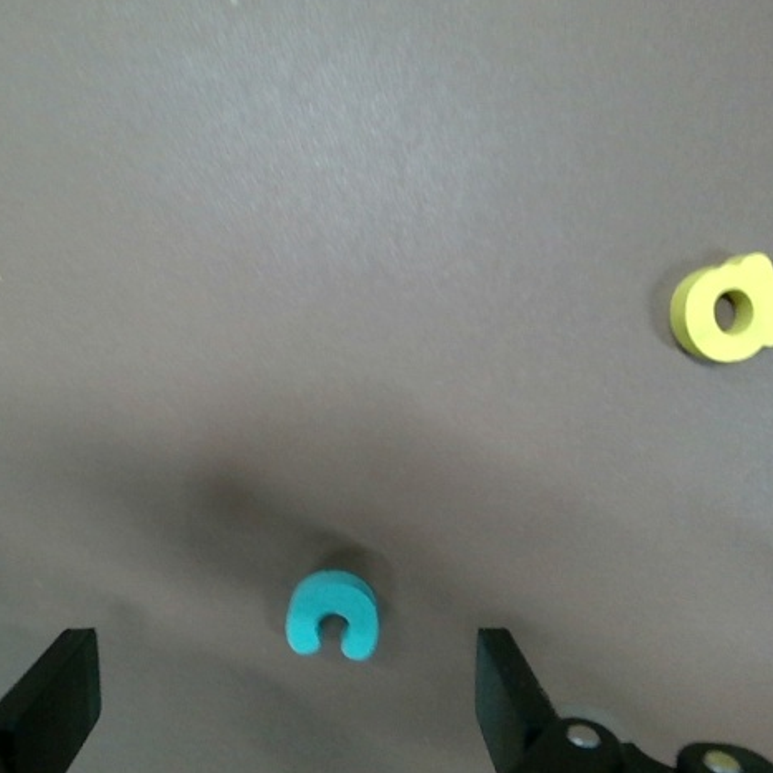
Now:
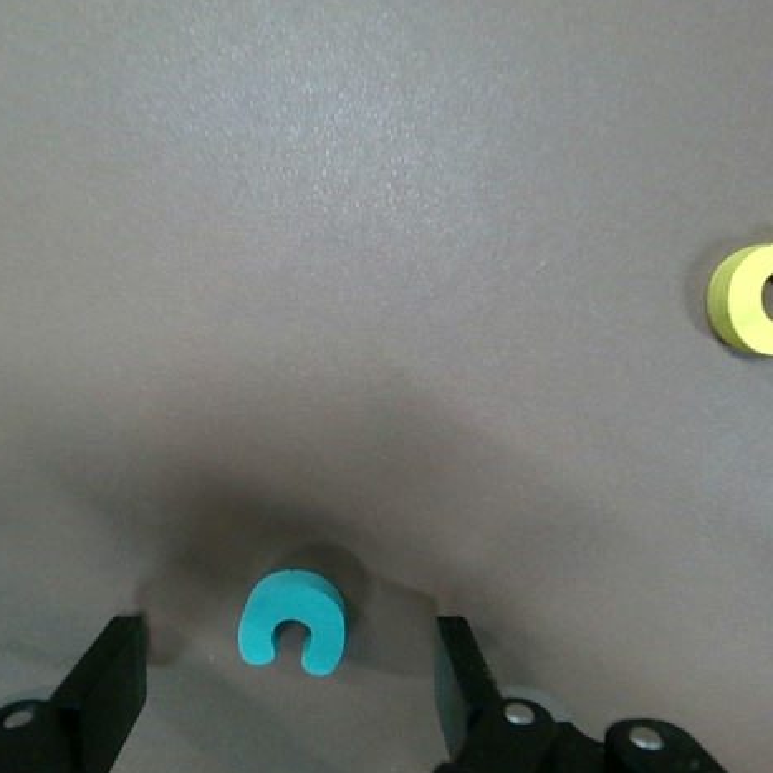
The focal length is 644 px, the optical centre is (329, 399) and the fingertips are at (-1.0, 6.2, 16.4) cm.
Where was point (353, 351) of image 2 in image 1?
[366, 380]
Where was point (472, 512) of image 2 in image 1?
[480, 512]
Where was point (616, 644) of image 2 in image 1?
[616, 622]
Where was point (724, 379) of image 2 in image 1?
[689, 384]
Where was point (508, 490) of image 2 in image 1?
[510, 492]
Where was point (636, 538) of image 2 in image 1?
[624, 525]
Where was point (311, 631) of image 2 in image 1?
[349, 622]
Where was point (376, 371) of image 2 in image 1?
[388, 396]
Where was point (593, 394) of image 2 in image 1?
[577, 404]
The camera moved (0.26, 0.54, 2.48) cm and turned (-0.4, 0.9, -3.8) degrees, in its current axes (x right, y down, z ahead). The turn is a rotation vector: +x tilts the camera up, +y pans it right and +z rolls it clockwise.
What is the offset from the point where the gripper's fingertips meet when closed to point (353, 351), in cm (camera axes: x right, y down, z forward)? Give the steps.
Match in image 1: (366, 380)
Lens distortion: small
Without the rotation = (366, 380) rotated by (0.4, -0.9, 3.8) degrees = (357, 378)
Disparity in y = 378 - 351 = 27 px
Pixels from centre = 378 - 399 = -21 px
Depth = (focal length * move down - pixels from centre * move ahead) / disparity = (644 * 0.54 - (-21) * 2.48) / 27 = (347.76 - (-52.08)) / 27 = 399.84 / 27 = 14.8 cm
Right of the camera = (x - centre x) * depth / focal length = (353 - 329) * 14.8 / 644 = 0.6 cm
Down from the camera = (y - centre y) * depth / focal length = (351 - 399) * 14.8 / 644 = -1.1 cm
Offset = (right, down, depth) - fingertips = (0.6, -1.1, 14.8) - (-1.0, 6.2, 16.4) = (1.6, -7.3, -1.6) cm
Would closing now pinch that exact spot? no
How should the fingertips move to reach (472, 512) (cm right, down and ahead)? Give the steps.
Match in image 1: (480, 512)
Lens distortion: small, but there's too little parallax to triangulate reliably
Depth ~ 15.0 cm
Right of the camera = (x - centre x) * depth / focal length = (472 - 329) * 15.0 / 644 = 3.3 cm
Down from the camera = (y - centre y) * depth / focal length = (512 - 399) * 15.0 / 644 = 2.6 cm
Offset = (right, down, depth) - fingertips = (3.3, 2.6, 15.0) - (-1.0, 6.2, 16.4) = (4.3, -3.6, -1.4) cm
Would closing now pinch that exact spot? no
